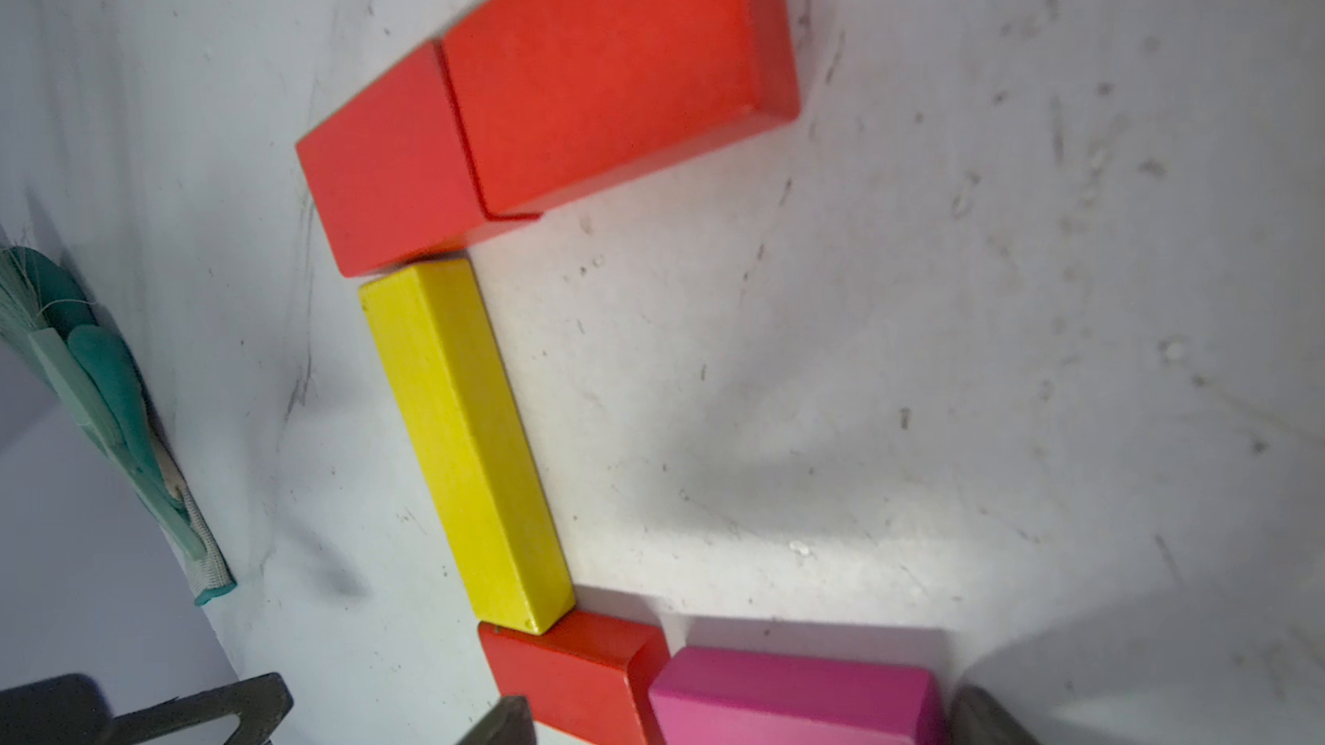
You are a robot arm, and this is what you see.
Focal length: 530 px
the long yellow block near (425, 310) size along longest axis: 88 millimetres
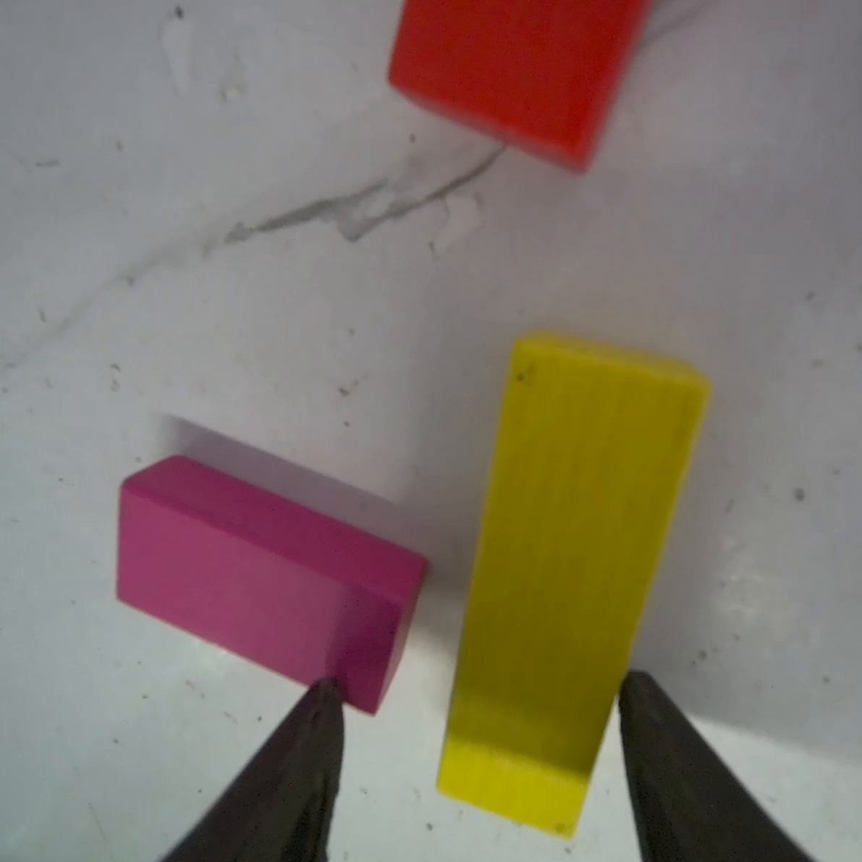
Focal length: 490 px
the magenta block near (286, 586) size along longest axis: 61 millimetres
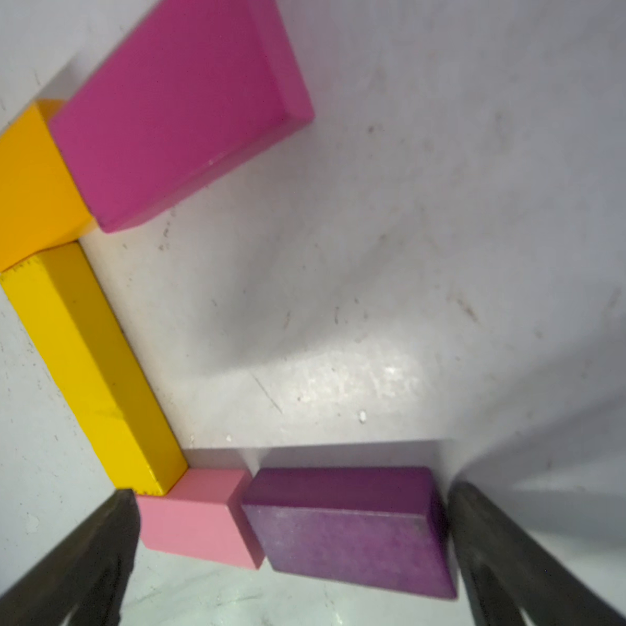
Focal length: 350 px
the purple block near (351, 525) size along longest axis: 59 millimetres
